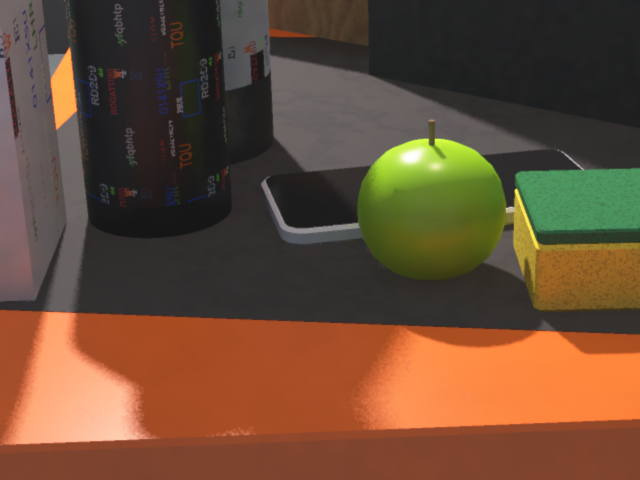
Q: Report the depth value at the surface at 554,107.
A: about 738 mm
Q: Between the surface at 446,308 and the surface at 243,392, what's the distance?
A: about 98 mm
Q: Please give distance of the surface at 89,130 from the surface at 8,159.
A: about 78 mm
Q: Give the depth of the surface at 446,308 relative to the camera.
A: about 508 mm
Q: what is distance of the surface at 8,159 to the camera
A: about 500 mm
